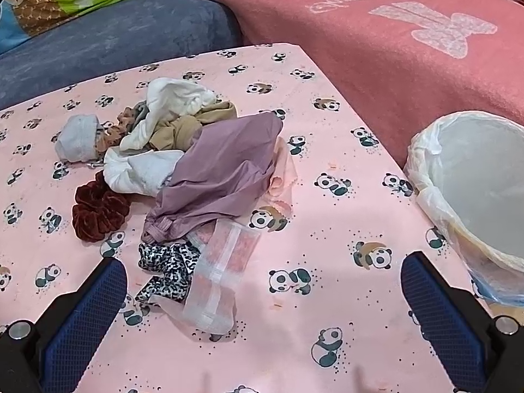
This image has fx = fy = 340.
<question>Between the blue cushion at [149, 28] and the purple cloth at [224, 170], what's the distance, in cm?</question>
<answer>63.0 centimetres</answer>
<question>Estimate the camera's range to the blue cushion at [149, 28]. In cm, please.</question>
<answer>74.7 centimetres</answer>
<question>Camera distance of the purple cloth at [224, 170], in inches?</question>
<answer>10.8 inches</answer>
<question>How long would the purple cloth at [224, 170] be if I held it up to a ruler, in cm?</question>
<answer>13.1 centimetres</answer>
